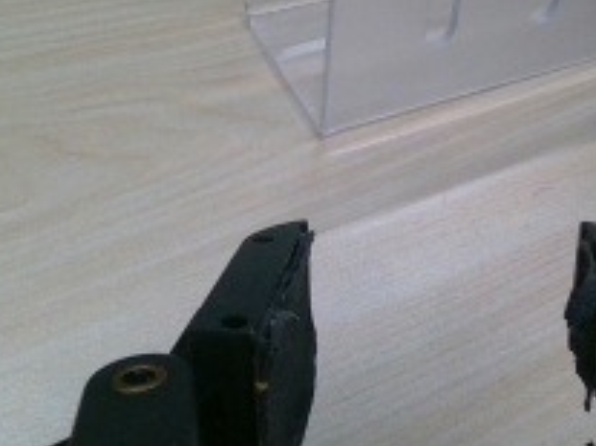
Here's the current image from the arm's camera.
Query: Verify: the spot at [59, 119] has smaller depth from the camera than the spot at [136, 286].
[A] No
[B] Yes
Result: [A] No
Query: Verify: the spot at [269, 73] has smaller depth from the camera than the spot at [441, 246].
[A] Yes
[B] No
Result: [B] No
Query: Along the viewing direction, how far away is the spot at [246, 182]?
[A] 0.19 metres
[B] 0.38 metres
Result: [A] 0.19 metres
